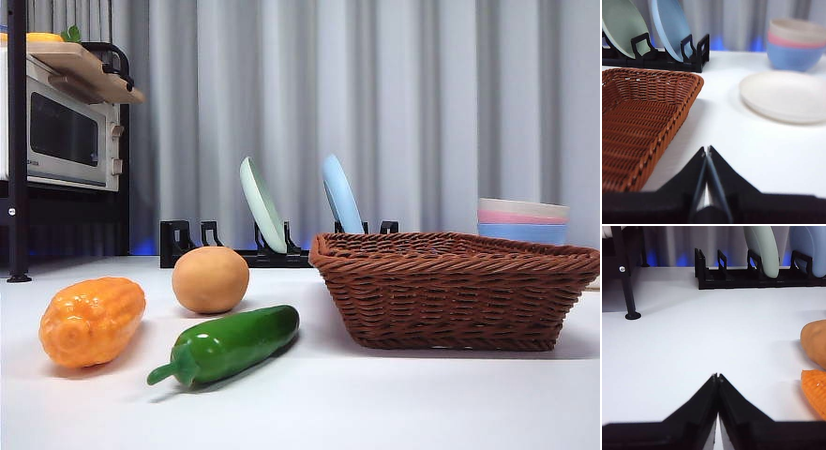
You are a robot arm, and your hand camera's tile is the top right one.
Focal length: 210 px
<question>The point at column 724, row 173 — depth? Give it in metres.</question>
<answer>The depth is 0.095 m.</answer>
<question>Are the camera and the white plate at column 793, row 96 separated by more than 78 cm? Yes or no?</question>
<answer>No.</answer>
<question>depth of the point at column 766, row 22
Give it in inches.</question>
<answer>27.9 in or so.</answer>
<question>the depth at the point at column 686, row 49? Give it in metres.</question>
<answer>It's 0.601 m away.</answer>
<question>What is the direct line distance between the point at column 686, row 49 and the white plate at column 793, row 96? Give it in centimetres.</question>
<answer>Somewhere around 32.4 cm.</answer>
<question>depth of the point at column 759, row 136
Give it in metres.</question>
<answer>Estimated at 0.335 m.</answer>
